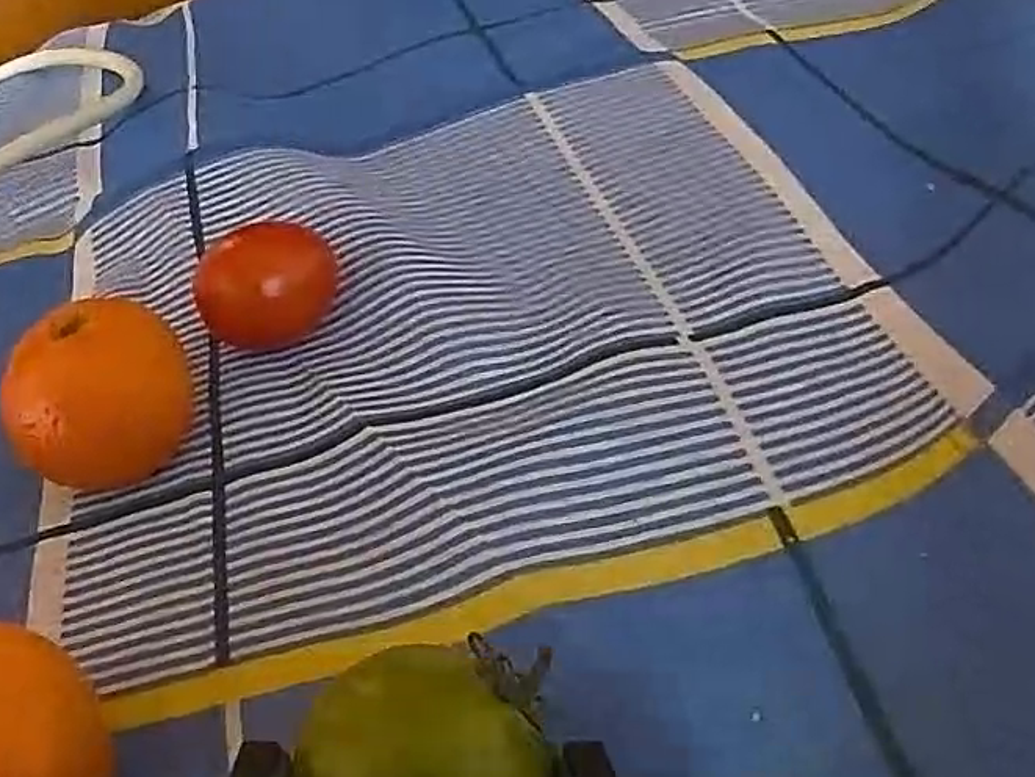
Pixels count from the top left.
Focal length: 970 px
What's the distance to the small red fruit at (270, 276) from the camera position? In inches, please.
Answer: 7.6
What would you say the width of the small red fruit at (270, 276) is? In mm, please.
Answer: 30
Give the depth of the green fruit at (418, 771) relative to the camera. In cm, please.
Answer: 10.5
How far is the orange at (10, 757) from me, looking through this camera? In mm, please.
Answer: 125
